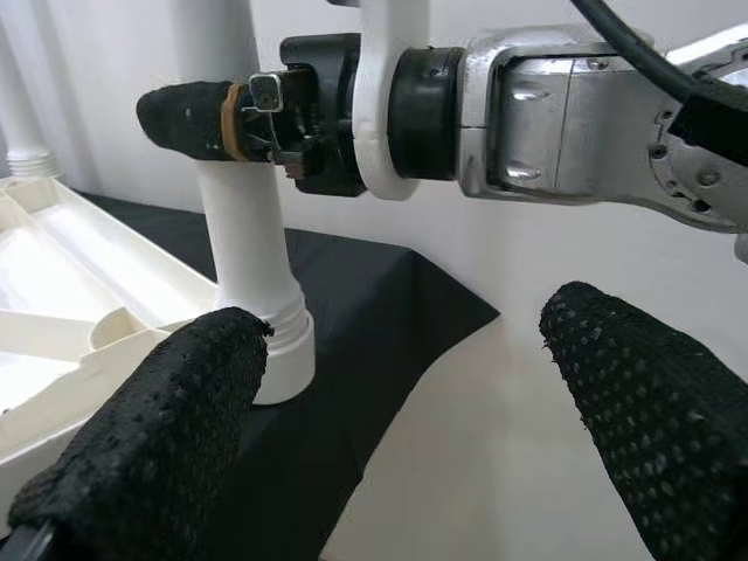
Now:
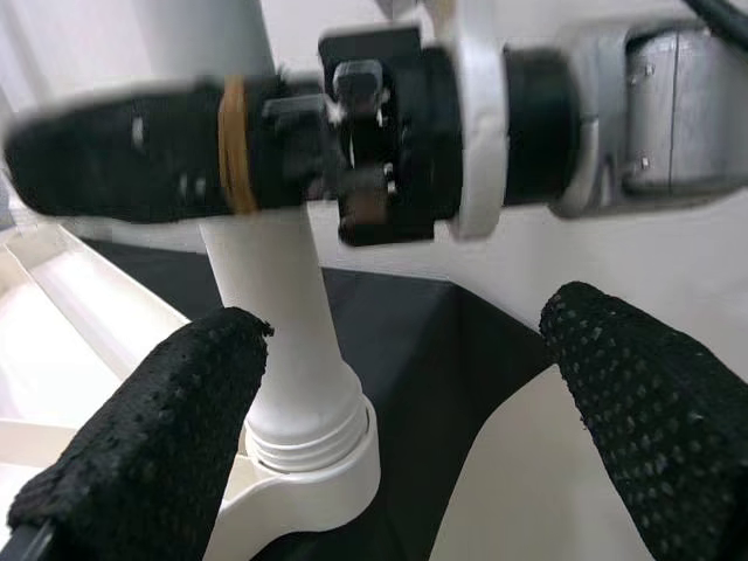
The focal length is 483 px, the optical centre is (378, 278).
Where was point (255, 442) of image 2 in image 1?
hidden
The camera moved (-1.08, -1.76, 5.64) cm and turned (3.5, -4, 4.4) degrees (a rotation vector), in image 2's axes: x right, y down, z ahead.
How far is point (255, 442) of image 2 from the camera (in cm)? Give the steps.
Match in image 1: hidden, so can't triangulate
Estimated depth: about 21.4 cm
